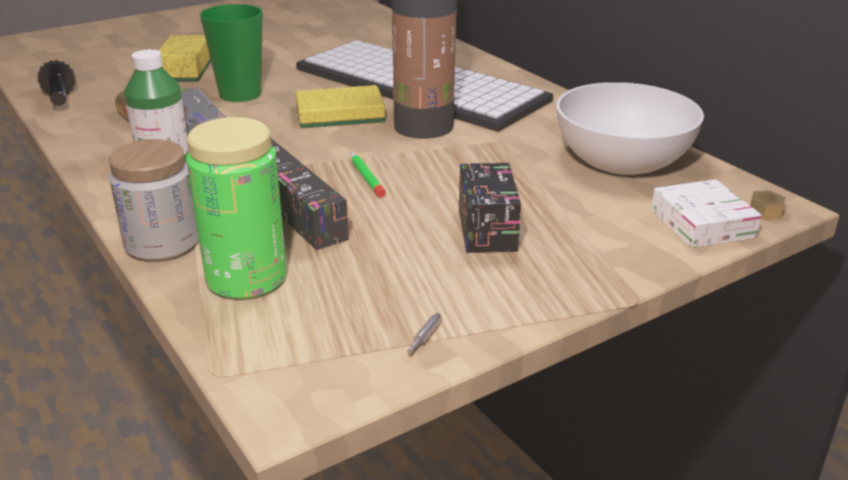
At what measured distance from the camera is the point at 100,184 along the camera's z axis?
964 mm

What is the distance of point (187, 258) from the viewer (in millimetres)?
833

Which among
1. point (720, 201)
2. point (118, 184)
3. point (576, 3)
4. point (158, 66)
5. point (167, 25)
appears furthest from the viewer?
point (167, 25)

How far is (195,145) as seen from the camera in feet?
2.309

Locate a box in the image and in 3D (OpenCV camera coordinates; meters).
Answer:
(705,213), at (0.277, -0.026, 0.856)

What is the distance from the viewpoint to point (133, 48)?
4.461 feet

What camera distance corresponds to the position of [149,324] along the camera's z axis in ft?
2.554

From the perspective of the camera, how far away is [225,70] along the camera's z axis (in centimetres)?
114.3

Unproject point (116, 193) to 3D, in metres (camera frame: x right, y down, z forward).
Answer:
(-0.281, -0.042, 0.794)

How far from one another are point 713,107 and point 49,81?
2.885ft

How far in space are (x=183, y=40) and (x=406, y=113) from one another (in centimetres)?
41.4

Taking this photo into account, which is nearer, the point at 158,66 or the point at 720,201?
the point at 720,201

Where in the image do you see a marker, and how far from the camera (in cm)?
(368, 175), 95.9 cm

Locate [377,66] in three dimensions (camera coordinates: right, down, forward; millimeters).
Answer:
(-66, -248, 1243)

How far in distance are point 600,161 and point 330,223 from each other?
315 mm

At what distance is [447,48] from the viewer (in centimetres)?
102.4

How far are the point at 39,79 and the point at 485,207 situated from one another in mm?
696

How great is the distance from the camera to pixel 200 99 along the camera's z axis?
1067mm

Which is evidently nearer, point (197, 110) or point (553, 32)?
point (197, 110)
